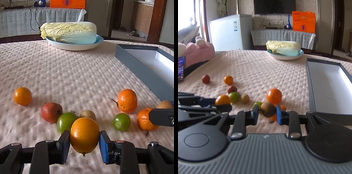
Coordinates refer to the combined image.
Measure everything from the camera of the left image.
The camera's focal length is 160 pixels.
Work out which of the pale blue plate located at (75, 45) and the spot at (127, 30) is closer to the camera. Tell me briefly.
It looks like the pale blue plate located at (75, 45) is nearer.

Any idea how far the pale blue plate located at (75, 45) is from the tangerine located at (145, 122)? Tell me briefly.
roughly 0.33 meters

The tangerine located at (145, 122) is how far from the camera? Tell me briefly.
It's about 0.21 meters away.

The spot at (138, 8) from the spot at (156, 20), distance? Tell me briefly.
approx 0.89 meters

